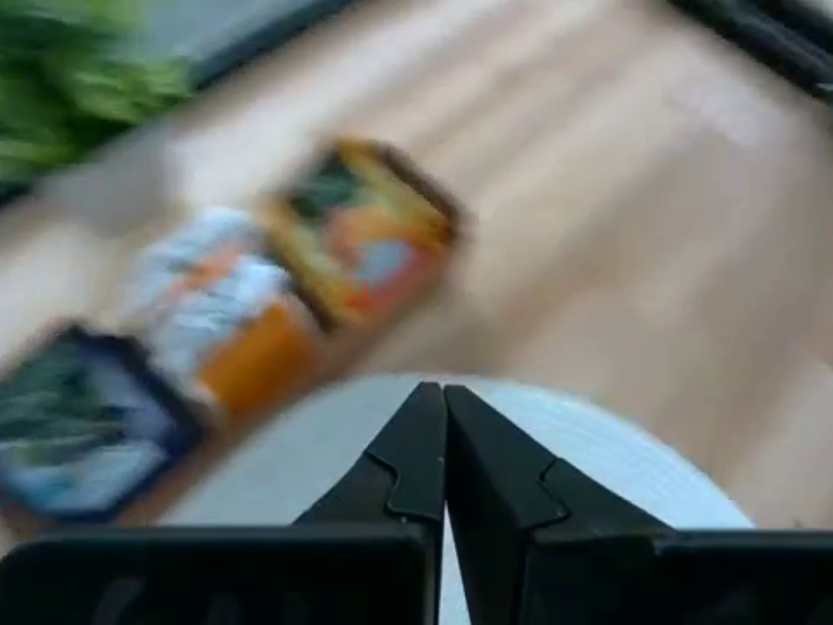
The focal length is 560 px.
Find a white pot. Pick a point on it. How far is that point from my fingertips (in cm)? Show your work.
Where the fingertips would meet: at (452, 417), depth ~ 11.0 cm
White pot: at (111, 191), depth ~ 28.9 cm
Forward = object depth - fingertip depth = 28.9 - 11.0 = 17.9 cm
Right of the fingertips ~ -15.9 cm
Down from the fingertips ~ -8.5 cm
Total distance = sqrt(forward**2 + right**2 + down**2) = sqrt(17.9**2 + (-15.9)**2 + (-8.5)**2) = 25.4 cm
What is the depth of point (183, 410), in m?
0.245
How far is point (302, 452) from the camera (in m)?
0.294
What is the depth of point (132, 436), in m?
0.236
